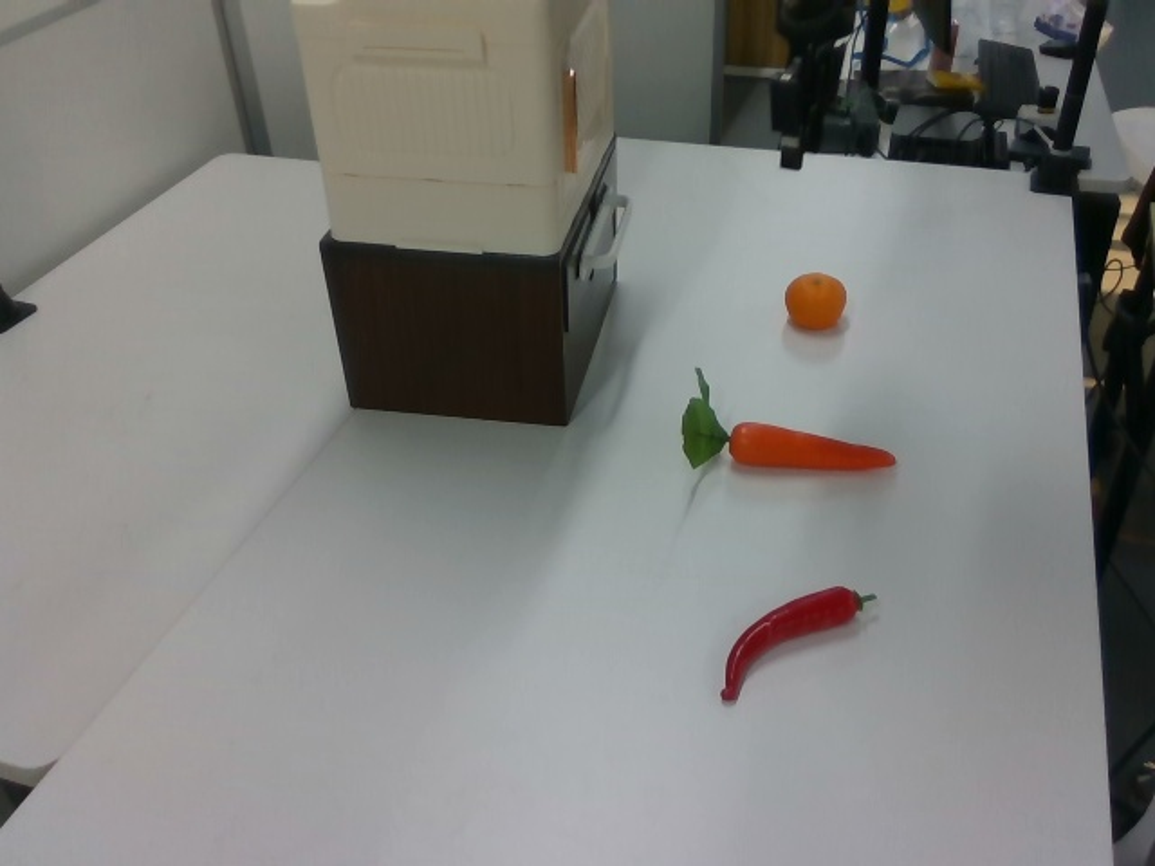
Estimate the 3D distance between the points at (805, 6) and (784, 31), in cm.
3.2
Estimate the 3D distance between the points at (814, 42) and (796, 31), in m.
0.019
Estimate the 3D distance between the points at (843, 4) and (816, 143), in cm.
15.6
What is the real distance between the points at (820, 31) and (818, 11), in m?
0.018
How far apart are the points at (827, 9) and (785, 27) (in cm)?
4.2
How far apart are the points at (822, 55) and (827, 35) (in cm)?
4.1
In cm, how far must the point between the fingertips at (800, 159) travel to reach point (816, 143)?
2.6
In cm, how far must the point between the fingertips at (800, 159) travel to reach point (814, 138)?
2.8
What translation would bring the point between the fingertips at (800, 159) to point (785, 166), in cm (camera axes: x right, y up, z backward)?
-1.8, -1.2, 1.8
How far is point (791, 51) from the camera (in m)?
1.020
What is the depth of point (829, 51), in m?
1.059
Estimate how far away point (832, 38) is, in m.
1.007
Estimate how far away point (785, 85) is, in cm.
100.9
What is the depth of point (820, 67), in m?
1.033
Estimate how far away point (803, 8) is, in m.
0.994
